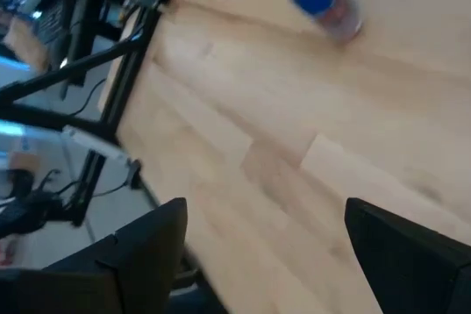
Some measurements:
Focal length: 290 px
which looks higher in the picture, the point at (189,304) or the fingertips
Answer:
The fingertips are higher in the picture.
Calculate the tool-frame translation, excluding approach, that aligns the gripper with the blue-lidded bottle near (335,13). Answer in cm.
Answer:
To center the blue-lidded bottle near (335,13) on the tool axis, the gripper moves 7.3 centimeters to the right and 8.9 centimeters up.
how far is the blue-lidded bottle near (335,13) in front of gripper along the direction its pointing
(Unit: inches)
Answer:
The approach depth from the fingertips to the blue-lidded bottle near (335,13) is about 7.5 inches.
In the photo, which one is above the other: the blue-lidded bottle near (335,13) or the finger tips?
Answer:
In the photo, the blue-lidded bottle near (335,13) is above the finger tips.
